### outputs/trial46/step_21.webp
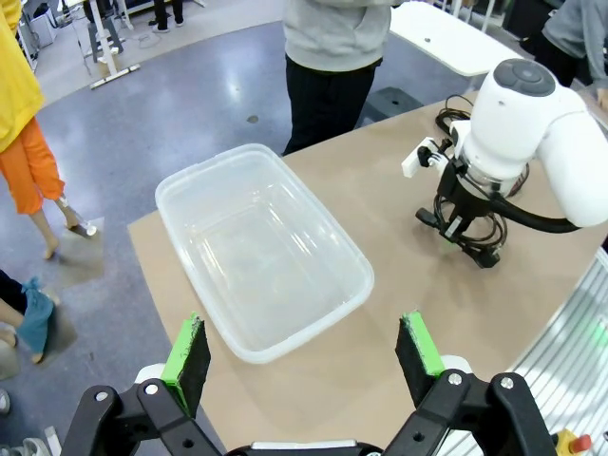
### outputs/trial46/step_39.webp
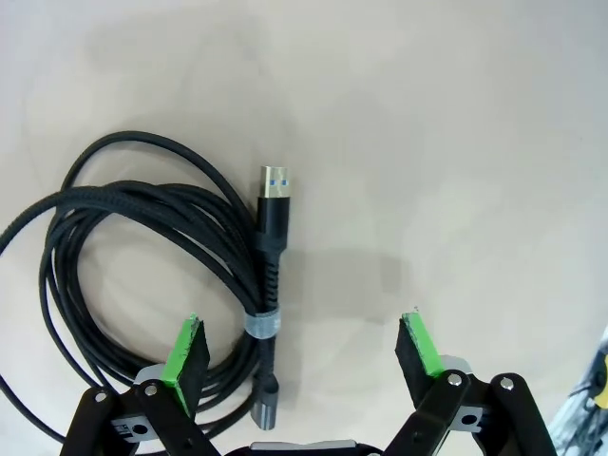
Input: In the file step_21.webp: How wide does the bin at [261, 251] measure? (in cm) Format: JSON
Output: {"result_cm": 21.5}
